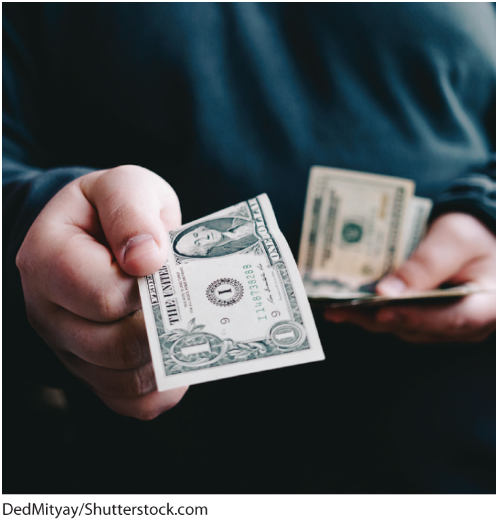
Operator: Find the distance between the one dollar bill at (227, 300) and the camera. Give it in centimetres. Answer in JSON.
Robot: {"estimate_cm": 21.7}
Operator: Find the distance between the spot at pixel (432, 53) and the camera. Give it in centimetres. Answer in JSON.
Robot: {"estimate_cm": 32.0}
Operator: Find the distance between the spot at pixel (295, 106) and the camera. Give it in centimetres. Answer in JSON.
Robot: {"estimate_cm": 31.9}
